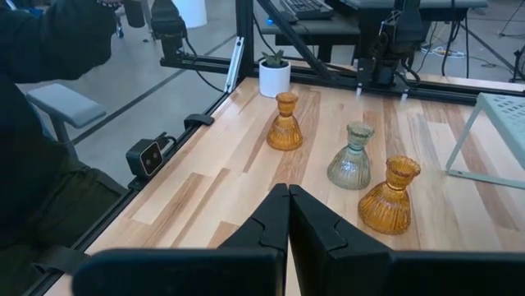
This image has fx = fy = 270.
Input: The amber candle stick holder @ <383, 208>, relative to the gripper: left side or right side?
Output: Right.
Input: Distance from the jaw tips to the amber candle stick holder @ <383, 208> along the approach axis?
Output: 19.5 centimetres.
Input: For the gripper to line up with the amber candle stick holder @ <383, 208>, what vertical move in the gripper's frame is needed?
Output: 13.2 centimetres down.
